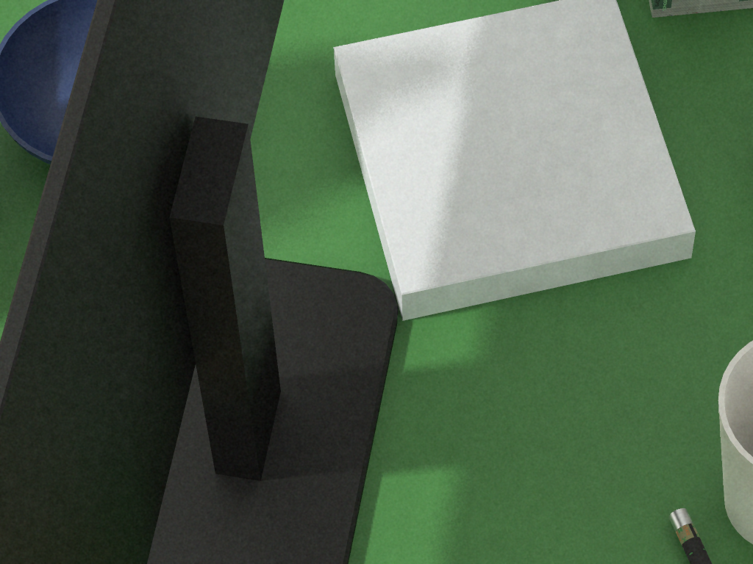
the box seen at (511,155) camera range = 1.5 m
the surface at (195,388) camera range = 1.5 m
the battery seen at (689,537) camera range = 1.4 m
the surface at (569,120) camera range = 1.5 m
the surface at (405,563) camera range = 1.4 m
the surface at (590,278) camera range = 1.5 m
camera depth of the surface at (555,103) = 1.5 m
